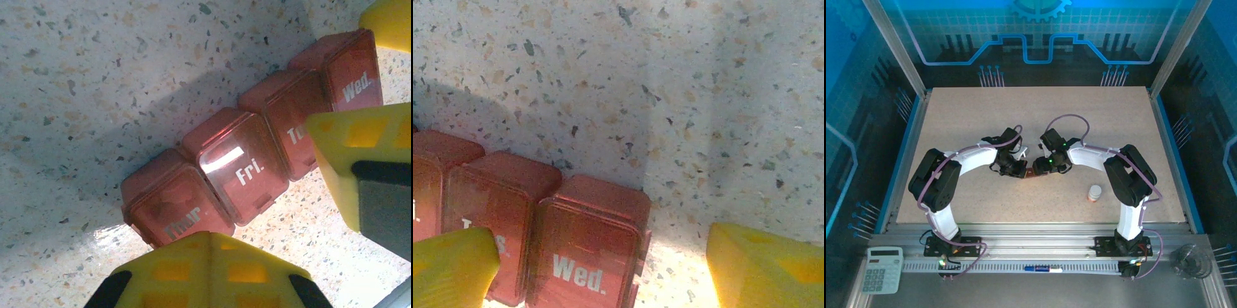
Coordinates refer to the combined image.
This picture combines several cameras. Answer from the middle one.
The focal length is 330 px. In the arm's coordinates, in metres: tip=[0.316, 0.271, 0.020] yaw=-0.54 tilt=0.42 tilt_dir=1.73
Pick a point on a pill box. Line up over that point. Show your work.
Pill box: pixel (492, 225)
Going straight down, the gripper lands at: (598, 239)
Gap right in the picture ~ -0.027 m
Gap up in the picture ~ 0.006 m
Picture right, in the arm's axes = (cos(yaw), sin(yaw)) = (cos(-0.54), sin(-0.54)) = (0.858, -0.514)
Picture up, in the arm's axes = (-sin(yaw), cos(yaw)) = (0.514, 0.858)
Move = gap right * picture right + gap up * picture up = -0.027 * (0.858, -0.514) + 0.006 * (0.514, 0.858) = (-0.020, 0.019) m
New position = tip + move = (0.316, 0.271) + (-0.020, 0.019) = (0.296, 0.290) m
Length of the move = sqrt((-0.020)**2 + 0.019**2) = 0.028 m
Lined up to begin with (within 0.02 m)? 0.028 >= 0.02, so no
